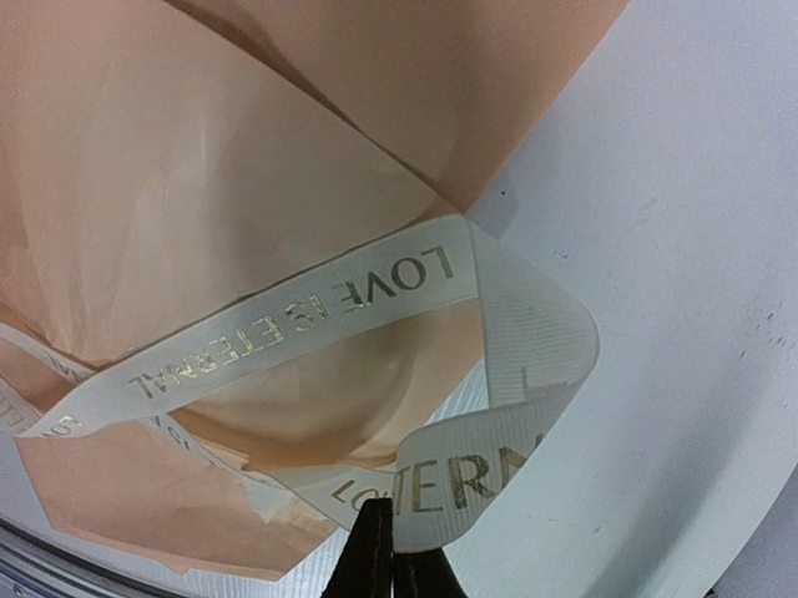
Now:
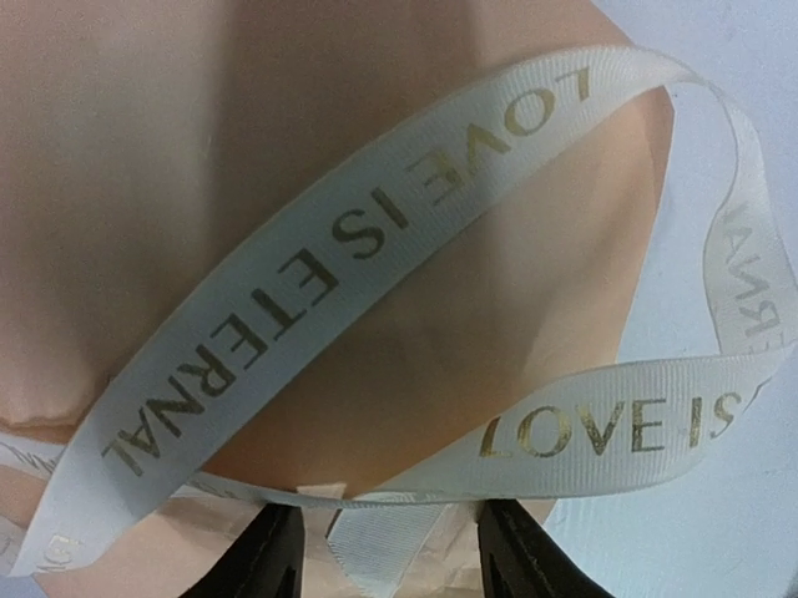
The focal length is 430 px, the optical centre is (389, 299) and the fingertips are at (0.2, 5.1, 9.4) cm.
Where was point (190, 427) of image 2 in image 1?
[185, 383]
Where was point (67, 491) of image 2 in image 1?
[89, 394]
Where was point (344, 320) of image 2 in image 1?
[283, 358]
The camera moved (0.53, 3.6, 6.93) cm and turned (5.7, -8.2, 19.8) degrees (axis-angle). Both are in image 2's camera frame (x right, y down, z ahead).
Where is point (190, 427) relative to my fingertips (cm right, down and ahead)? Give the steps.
In image 1: (185, 383)
Lens distortion: large, but it has little effect on this depth
Corrected for the turn = (185, 383) rotated by (-5.7, 8.2, -19.8) degrees = (296, 476)
Shift in x = 296 - 190 = 106 px
Pixels from centre = 296 - 389 = -93 px
Depth = (focal length * move right - pixels from centre * move ahead) / shift = (430 * 0.53 - (-93) * 6.93) / 106 = (227.9 - (-644.49)) / 106 = 872.39 / 106 = 8.2 cm
Right of the camera ~ -4.3 cm
Down from the camera ~ 2.7 cm
From the fingertips = (right, down, depth) - fingertips = (-4.3, 2.7, 8.2) - (0.2, 5.1, 9.4) = (-4.5, -2.4, -1.2) cm
If I closed now, would that point be between the fingertips? no
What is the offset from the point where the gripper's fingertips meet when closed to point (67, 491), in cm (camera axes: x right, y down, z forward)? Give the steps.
In image 1: (89, 394)
Lens distortion: too large to triangulate
Estimated depth ~ 8.1 cm
Right of the camera ~ -8.2 cm
Down from the camera ~ 4.9 cm
From the fingertips = (right, down, depth) - fingertips = (-8.2, 4.9, 8.1) - (0.2, 5.1, 9.4) = (-8.4, -0.2, -1.3) cm
If I closed now, would that point be between the fingertips? no
